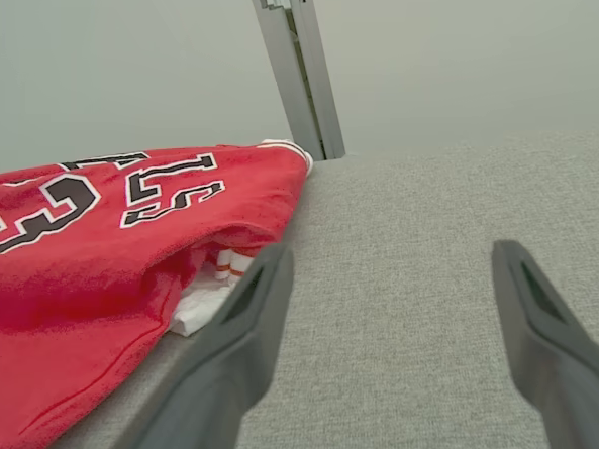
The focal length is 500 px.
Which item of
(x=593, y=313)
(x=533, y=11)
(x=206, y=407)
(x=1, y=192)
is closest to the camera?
(x=206, y=407)

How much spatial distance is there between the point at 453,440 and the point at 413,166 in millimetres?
250

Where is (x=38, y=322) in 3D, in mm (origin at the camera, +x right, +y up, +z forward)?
(-145, -55, 302)

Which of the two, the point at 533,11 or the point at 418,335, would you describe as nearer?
the point at 418,335

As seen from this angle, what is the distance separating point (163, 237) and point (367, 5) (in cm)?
48.9

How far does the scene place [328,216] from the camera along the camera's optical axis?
14.11 inches

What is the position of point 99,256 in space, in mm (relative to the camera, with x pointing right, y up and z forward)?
(-110, -18, 297)

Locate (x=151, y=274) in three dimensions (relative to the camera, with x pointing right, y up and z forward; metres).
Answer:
(-0.084, -0.029, 0.303)

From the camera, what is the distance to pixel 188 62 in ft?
2.438

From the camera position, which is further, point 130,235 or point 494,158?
point 494,158

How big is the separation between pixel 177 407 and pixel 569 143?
1.314 ft

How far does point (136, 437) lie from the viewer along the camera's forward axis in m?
0.069

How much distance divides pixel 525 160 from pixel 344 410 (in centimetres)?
25.2

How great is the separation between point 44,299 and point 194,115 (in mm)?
531

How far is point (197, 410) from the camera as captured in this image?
0.074 m

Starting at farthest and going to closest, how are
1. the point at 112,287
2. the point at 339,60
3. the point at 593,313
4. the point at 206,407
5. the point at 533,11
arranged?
the point at 339,60
the point at 533,11
the point at 112,287
the point at 593,313
the point at 206,407

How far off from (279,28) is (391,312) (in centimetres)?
54.3

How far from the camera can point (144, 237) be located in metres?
0.307

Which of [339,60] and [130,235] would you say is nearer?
[130,235]

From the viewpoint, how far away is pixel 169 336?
29.7cm

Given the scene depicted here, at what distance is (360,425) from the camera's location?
0.213 m

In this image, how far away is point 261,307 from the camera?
9.1 cm

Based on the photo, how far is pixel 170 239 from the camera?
299 millimetres
